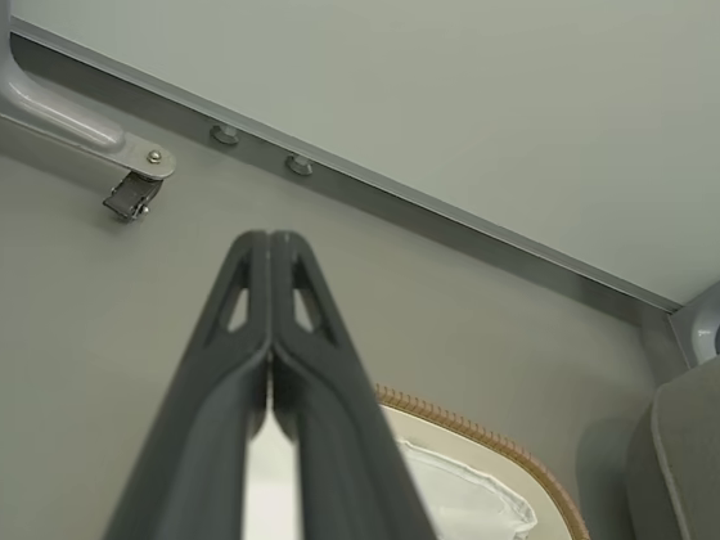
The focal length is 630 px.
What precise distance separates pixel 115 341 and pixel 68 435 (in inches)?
3.76

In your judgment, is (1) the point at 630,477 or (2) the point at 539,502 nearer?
(2) the point at 539,502

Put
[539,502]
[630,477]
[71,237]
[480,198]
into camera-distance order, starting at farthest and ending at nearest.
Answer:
[480,198] > [630,477] > [71,237] > [539,502]

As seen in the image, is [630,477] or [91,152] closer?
[91,152]

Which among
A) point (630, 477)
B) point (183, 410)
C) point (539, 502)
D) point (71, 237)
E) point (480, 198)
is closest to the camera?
point (183, 410)

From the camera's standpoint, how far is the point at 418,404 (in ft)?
1.612

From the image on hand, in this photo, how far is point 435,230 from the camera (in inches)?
34.71

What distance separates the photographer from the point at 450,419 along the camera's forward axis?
49.9 centimetres

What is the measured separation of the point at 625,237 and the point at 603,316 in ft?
0.520

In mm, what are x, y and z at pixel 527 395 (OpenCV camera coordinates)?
(190, 143, 780)

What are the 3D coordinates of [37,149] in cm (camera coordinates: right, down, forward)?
(-34.1, -12.7, 61.8)

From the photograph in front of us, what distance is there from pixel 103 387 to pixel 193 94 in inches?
13.45

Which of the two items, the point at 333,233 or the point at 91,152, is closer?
the point at 91,152

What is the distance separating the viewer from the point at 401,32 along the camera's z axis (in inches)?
24.74

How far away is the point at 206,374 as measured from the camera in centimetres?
7.6

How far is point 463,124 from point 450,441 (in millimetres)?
358

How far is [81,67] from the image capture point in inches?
26.43

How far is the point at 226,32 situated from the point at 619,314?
68.4cm

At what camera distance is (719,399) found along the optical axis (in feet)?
2.045

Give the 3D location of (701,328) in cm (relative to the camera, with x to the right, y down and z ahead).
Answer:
(44.5, 7.4, 91.2)

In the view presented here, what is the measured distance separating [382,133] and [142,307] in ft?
1.088

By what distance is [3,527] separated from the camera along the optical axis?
42.5 centimetres

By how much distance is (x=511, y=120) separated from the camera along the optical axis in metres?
0.706
